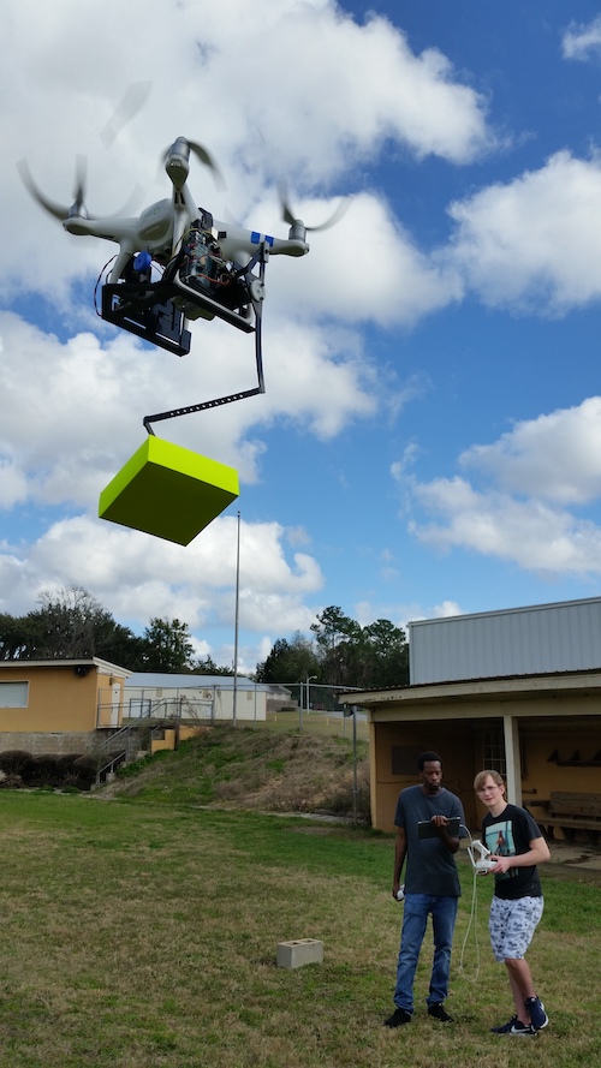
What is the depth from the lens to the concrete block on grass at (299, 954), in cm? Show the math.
Edges: (276, 957), (323, 951)
Physical size parallel to the image plane ≈ 34.5 cm
Size in pixels = √((323 - 276)² + (957 - 951)²) = 47 px
Focal length ≈ 800 px
Distance from the camera = focal length · physical size / size in pixels = 800 · 34.5 / 47 = 587.2 cm
